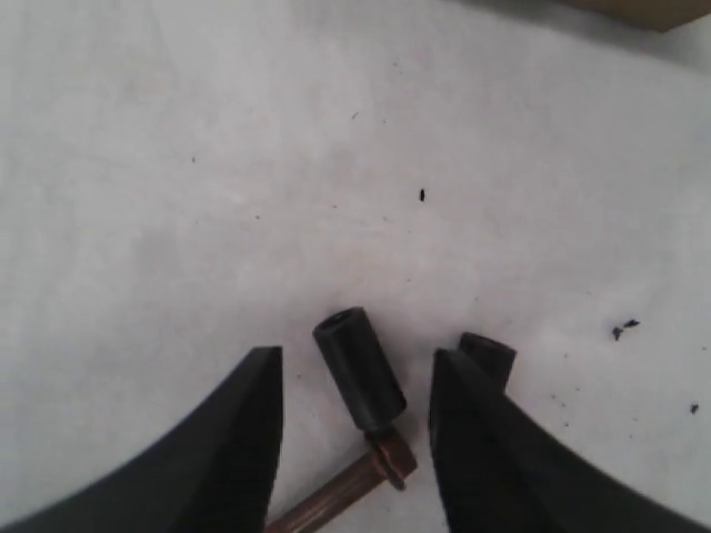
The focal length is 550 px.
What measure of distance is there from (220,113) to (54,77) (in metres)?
0.049

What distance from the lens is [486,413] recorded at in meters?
0.088

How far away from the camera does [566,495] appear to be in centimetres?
6.6

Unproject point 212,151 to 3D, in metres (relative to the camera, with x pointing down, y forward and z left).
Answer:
(-0.029, 0.175, 0.046)

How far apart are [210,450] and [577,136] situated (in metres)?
0.174

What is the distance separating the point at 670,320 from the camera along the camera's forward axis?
8.20 inches

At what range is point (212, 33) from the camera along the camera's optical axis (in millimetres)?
175

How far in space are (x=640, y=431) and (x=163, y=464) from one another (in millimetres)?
190

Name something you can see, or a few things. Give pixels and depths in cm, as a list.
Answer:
- short black cylindrical sleeve (359, 370): 16.3 cm
- copper-coloured metal bolt (344, 494): 17.3 cm
- white cloth (222, 167): 17.6 cm

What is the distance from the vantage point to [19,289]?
165 mm

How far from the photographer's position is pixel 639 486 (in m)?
0.205

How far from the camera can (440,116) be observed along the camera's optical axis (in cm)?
19.1

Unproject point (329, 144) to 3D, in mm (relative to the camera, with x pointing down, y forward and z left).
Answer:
(-33, 183, 9)

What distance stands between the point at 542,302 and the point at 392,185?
6.9cm

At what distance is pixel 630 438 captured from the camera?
0.204 m
